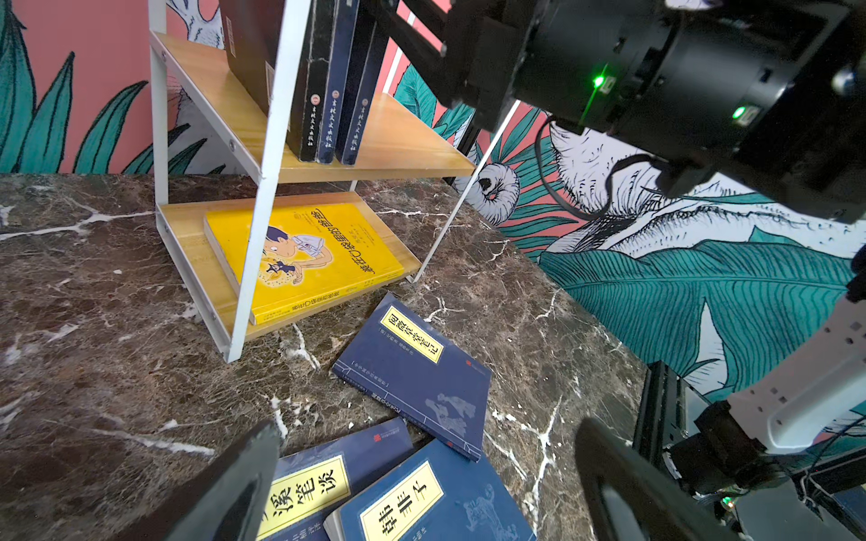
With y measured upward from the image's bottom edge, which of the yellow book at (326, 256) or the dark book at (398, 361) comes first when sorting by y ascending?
The dark book.
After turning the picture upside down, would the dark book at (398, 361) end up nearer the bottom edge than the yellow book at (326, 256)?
No.
